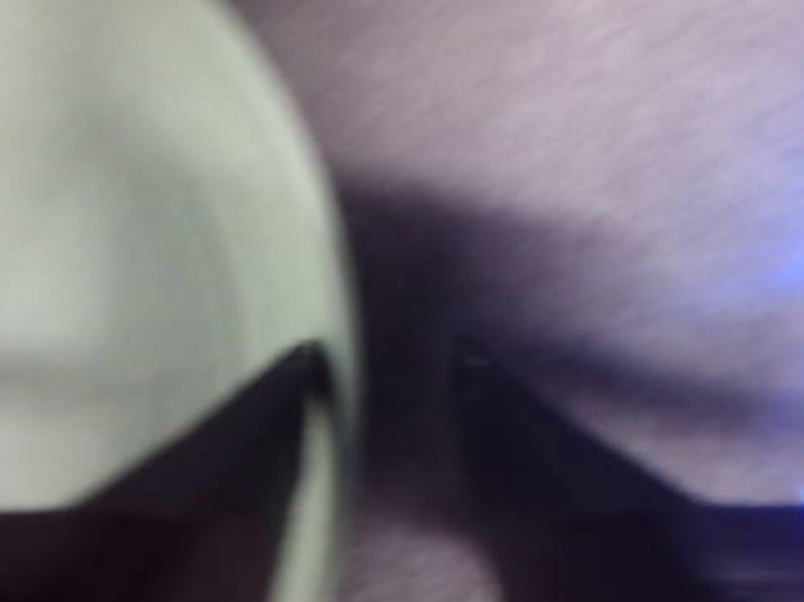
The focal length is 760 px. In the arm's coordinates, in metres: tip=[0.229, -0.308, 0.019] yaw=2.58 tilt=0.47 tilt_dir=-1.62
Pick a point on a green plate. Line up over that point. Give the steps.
Green plate: pixel (55, 193)
Where the gripper would land: (394, 356)
Error right in the picture ≈ -0.065 m
Error up in the picture ≈ 0.031 m
Picture right, in the arm's axes = (cos(yaw), sin(yaw)) = (cos(2.58), sin(2.58)) = (-0.846, 0.533)
Picture up, in the arm's axes = (-sin(yaw), cos(yaw)) = (-0.533, -0.846)
Move = error right × picture right + error up × picture up = -0.065 × (-0.846, 0.533) + 0.031 × (-0.533, -0.846) = (0.038, -0.061) m
Goal = tip + move = (0.229, -0.308) + (0.038, -0.061) = (0.267, -0.369) m
Length of the move = √(0.038² + (-0.061)²) = 0.072 m
Lined up already (within 0.02 m)? 0.072 ≥ 0.02, so no
